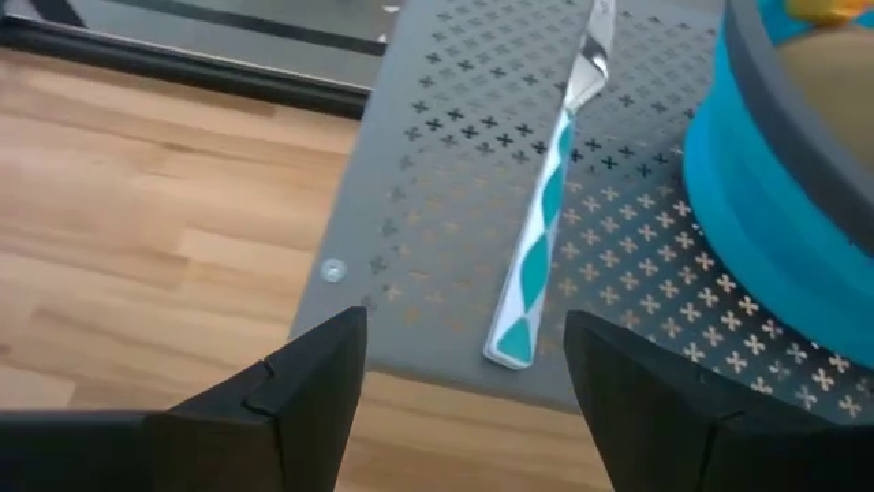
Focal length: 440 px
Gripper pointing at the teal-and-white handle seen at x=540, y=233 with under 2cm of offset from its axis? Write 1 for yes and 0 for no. 0
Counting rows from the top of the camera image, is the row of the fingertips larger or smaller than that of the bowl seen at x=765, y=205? larger
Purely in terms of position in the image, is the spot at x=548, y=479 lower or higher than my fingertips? lower
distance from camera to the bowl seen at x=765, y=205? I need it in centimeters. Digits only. 13.0
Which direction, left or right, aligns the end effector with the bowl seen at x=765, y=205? right
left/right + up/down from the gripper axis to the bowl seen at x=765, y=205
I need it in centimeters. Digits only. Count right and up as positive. 8.8, 2.2
